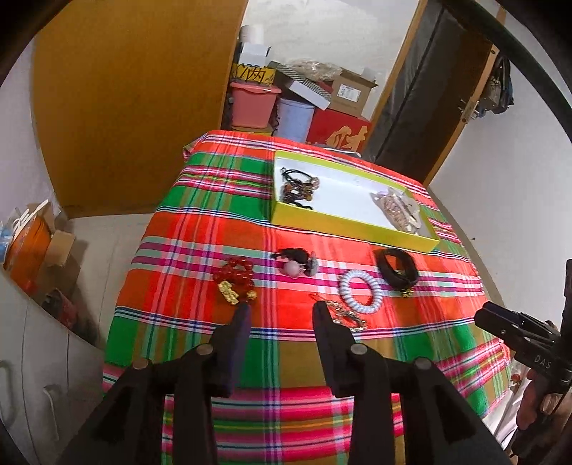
**Give the depth of pixel (445, 111) relative to the camera. A rough figure will do. Don't use digits.**
one hundred twenty-eight centimetres

**What depth does the camera see pixel (307, 428) at? A rough figure will do. Don't use digits.**
thirteen centimetres

**How much larger is the depth of pixel (372, 207) than that of the plaid tablecloth @ (200, 229)? A rough figure will do. Don't use digits.**
twelve centimetres

**Pixel (207, 358) — depth? A rough figure will do. Don't use digits.**
seven centimetres

**Tell me how far into the scene pixel (123, 111) sits, measured from the camera. A rough figure will do. Don't use digits.**
forty-seven centimetres

**Tell me: pixel (407, 169) or pixel (415, 339), which is nearer the camera?**
pixel (415, 339)

